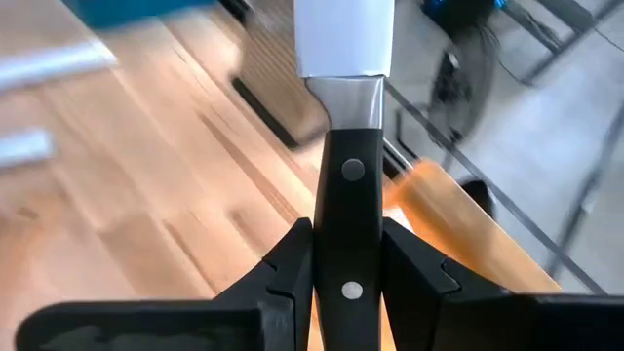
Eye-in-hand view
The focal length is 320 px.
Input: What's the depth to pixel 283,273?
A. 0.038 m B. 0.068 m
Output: B.
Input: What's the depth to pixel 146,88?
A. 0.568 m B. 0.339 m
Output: B.
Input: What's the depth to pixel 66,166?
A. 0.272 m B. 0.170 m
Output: A.
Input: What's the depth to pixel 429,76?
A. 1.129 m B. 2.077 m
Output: B.
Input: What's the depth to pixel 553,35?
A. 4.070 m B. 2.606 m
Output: B.
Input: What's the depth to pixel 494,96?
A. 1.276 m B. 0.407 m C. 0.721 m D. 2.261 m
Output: D.
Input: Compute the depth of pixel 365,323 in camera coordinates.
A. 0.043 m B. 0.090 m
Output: B.
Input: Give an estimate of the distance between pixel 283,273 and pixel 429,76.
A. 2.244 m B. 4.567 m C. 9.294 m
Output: A.
